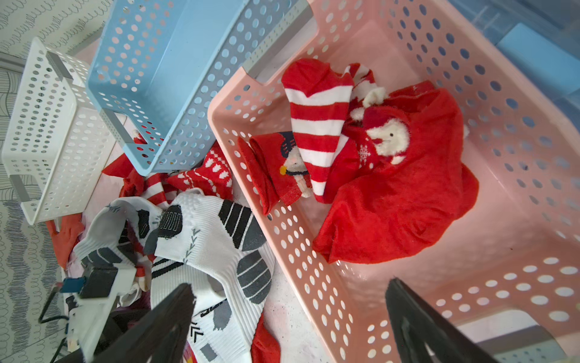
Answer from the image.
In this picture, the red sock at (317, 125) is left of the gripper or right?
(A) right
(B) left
(A) right
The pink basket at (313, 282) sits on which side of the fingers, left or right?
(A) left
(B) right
(B) right
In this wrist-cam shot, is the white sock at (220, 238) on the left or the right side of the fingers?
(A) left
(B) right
(A) left
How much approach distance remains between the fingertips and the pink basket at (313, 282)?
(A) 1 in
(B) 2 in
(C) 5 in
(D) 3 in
(D) 3 in
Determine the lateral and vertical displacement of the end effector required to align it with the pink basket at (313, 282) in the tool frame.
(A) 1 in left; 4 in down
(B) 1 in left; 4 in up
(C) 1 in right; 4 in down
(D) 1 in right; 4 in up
(C) 1 in right; 4 in down
